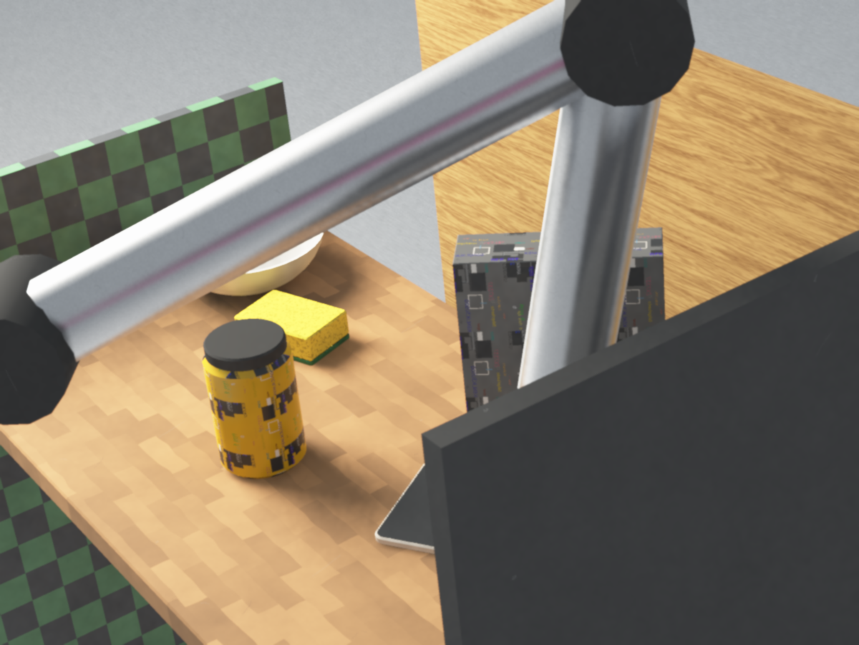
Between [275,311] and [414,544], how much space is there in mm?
444

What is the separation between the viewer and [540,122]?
7.034 feet

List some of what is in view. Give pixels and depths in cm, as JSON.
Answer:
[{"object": "sponge", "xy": [303, 324], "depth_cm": 192.9}]

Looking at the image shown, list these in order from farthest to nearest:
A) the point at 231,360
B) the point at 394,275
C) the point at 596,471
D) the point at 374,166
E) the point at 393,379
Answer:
the point at 394,275 → the point at 393,379 → the point at 231,360 → the point at 374,166 → the point at 596,471

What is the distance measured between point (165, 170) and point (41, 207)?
0.166 m

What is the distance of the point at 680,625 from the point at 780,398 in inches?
6.66

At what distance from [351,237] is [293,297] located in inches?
79.90

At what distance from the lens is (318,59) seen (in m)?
5.013

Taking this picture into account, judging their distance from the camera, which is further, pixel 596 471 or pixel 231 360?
pixel 231 360

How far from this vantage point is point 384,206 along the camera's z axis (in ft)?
13.556

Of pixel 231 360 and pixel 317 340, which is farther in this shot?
pixel 317 340

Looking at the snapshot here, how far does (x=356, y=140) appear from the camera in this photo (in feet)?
3.750

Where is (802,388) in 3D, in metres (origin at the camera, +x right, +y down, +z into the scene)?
(0.249, 0.044, 1.152)

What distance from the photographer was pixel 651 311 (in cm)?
145.6

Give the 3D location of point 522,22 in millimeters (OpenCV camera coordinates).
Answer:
(61, -197, 1139)

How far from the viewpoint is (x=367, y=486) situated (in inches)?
67.29

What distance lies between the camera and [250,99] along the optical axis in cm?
217.2

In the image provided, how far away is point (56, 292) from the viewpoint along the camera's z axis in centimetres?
117.9
